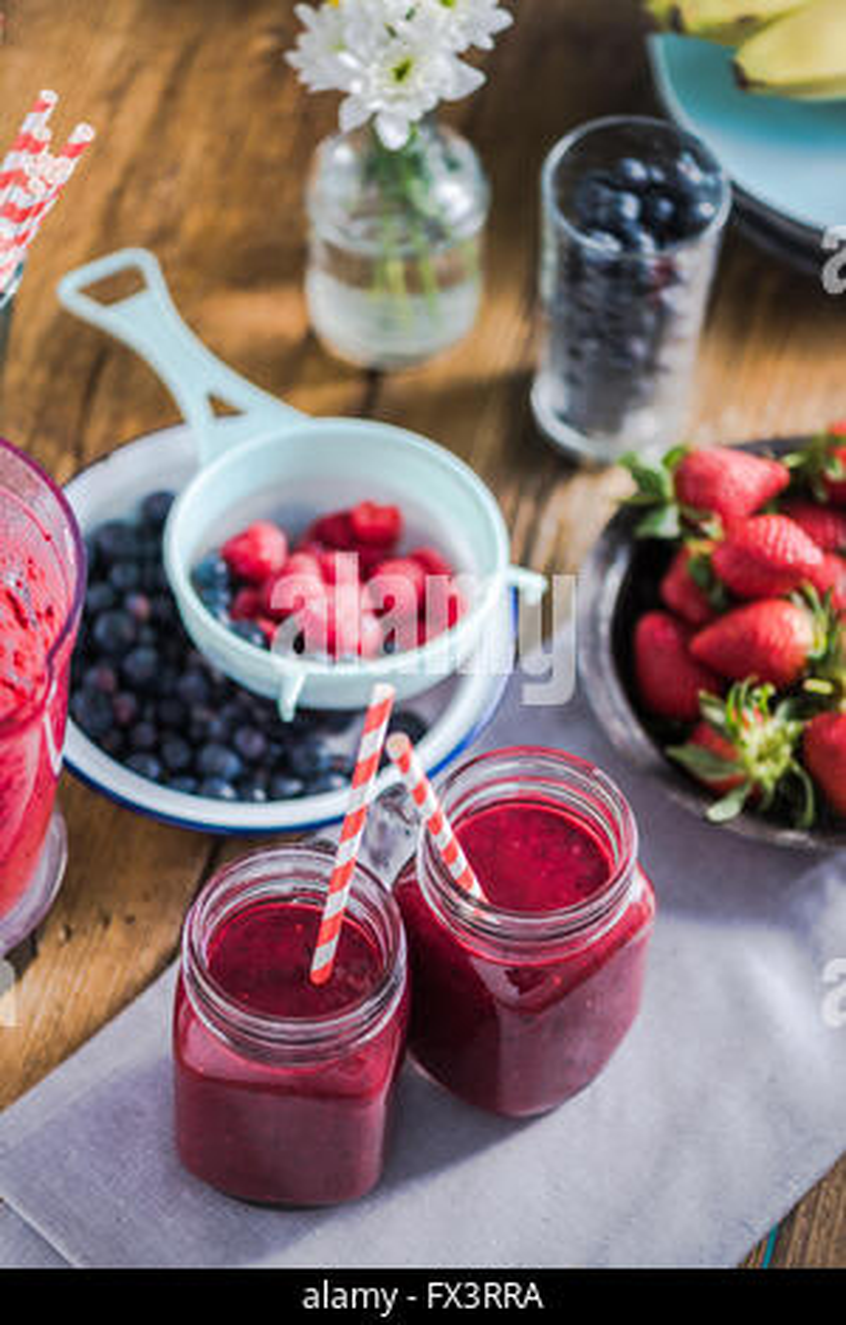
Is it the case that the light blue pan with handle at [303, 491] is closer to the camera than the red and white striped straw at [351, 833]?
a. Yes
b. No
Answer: b
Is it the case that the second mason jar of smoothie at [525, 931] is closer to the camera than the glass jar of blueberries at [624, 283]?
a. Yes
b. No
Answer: a
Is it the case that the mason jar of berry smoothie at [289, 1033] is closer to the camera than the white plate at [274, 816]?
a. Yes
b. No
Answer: a
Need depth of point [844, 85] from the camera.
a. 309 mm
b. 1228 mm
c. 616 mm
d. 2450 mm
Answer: b
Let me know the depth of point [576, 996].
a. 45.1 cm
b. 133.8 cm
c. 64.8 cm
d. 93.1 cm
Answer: d
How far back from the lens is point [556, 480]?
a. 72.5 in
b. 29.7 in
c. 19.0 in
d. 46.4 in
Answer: d
